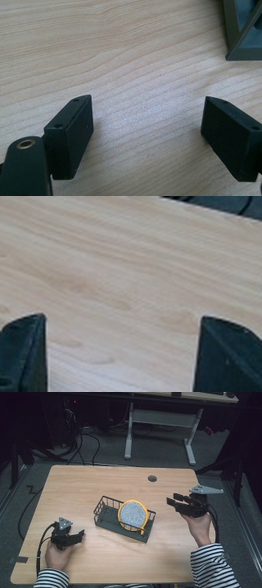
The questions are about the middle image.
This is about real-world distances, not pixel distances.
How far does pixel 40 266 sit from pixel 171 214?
0.518 feet

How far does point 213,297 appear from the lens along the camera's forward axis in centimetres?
38.9

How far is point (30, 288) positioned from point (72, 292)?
0.043 metres

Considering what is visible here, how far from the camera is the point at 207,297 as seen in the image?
389 mm

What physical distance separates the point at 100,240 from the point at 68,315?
4.60 inches

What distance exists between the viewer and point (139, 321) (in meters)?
0.371

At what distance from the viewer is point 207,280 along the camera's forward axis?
1.338ft

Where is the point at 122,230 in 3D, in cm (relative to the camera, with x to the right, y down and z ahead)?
(-1.1, -6.8, 48.0)

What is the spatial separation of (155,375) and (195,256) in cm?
15.3

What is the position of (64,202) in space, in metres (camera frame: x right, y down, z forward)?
(-0.082, -0.110, 0.534)

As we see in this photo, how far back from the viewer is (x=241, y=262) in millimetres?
424

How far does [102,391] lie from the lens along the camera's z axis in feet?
1.042

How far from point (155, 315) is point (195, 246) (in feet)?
0.349

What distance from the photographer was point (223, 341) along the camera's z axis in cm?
9.3

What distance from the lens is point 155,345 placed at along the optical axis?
349mm

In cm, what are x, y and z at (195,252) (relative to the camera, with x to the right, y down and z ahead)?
(6.2, -4.0, 44.0)

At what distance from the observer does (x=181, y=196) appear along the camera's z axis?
178.2 centimetres
